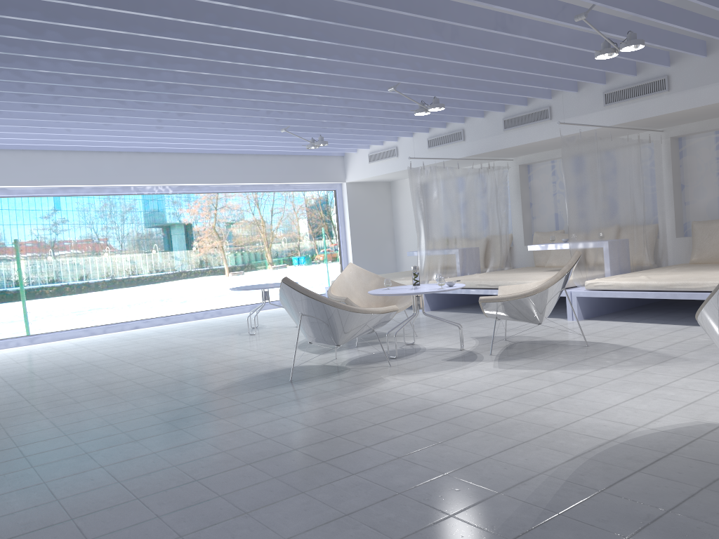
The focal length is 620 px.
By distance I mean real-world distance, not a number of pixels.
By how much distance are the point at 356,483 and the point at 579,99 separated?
5912 millimetres

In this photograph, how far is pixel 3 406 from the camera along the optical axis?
4462mm

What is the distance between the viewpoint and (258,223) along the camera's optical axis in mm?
11712

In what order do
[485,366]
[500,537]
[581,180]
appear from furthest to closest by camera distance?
1. [581,180]
2. [485,366]
3. [500,537]

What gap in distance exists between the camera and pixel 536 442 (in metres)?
2.81

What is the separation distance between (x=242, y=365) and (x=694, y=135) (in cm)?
579

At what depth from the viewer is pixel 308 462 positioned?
9.19 ft

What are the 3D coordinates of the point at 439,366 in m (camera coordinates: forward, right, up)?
(4.59, 0.59, -0.72)

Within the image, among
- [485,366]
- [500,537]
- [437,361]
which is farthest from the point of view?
[437,361]

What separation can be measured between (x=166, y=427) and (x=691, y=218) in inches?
256

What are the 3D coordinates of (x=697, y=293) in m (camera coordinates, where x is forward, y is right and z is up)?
(5.24, 2.85, -0.20)

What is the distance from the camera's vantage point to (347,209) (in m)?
10.8

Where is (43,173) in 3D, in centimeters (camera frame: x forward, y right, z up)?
(791, -402, 122)

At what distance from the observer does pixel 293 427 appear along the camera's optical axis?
3.37m

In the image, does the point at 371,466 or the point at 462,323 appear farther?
the point at 462,323

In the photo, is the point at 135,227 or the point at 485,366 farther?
the point at 135,227

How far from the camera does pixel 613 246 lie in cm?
668

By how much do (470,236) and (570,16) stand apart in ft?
13.8

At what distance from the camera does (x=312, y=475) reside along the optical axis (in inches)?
104

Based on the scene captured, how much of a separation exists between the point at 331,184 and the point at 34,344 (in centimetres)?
520

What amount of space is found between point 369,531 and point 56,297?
8887 mm

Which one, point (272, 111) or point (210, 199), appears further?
point (210, 199)

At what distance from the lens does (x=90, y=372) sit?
557 centimetres
